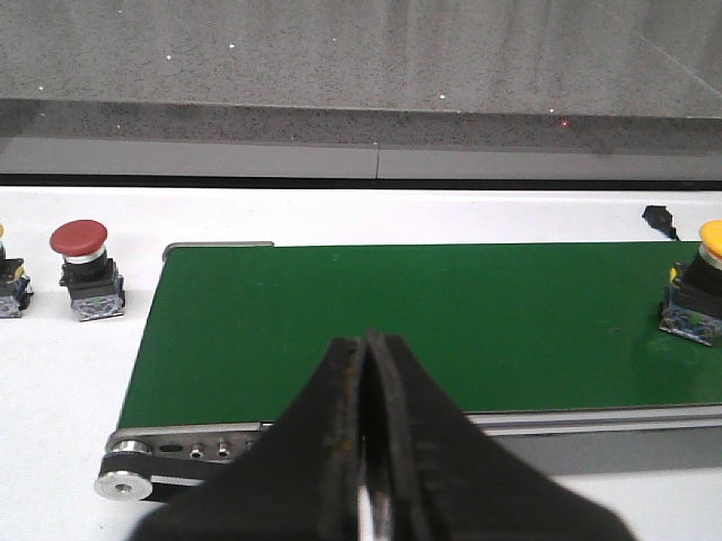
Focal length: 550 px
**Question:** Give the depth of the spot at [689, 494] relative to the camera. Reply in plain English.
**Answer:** In this image, the depth of the spot at [689, 494] is roughly 35.7 centimeters.

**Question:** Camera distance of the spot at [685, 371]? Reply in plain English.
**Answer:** In camera coordinates, the spot at [685, 371] has a depth of 34.4 centimeters.

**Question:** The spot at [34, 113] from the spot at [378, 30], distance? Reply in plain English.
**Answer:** The vector from the spot at [34, 113] to the spot at [378, 30] has a length of 41.7 centimeters.

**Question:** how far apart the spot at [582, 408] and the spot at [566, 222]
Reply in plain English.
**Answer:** The distance separating the spot at [582, 408] and the spot at [566, 222] is roughly 30.3 centimeters.

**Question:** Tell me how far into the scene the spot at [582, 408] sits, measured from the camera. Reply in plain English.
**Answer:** The spot at [582, 408] has a depth from the camera of 32.0 centimeters.

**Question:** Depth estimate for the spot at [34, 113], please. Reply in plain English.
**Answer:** The spot at [34, 113] is at a depth of 53.2 centimeters.

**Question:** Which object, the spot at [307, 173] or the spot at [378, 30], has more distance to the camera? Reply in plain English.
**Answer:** Comparing the spot at [378, 30] and the spot at [307, 173], the more distant object is the spot at [378, 30].

